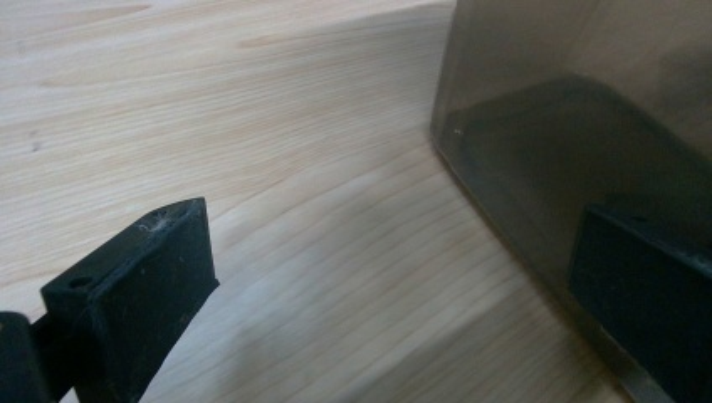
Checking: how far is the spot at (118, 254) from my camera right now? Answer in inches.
Roughly 2.5 inches.

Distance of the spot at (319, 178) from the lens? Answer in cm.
It's about 15.1 centimeters away.

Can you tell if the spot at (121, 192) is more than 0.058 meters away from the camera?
yes

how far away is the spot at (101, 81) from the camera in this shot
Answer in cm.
That's 17.0 centimeters.

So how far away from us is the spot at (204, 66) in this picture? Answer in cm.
I'd estimate 18.2 centimeters.

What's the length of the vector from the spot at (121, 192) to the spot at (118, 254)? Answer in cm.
~8.8 centimeters

